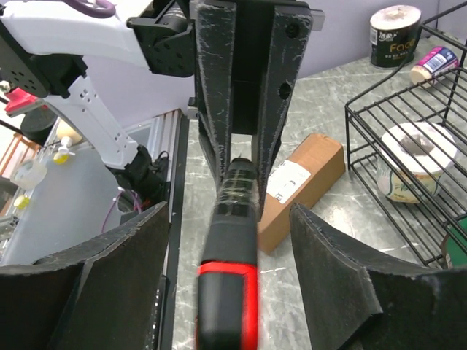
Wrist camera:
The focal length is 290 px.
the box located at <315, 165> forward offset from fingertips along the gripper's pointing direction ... 10.0 inches
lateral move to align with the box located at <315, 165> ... 5.4 inches right
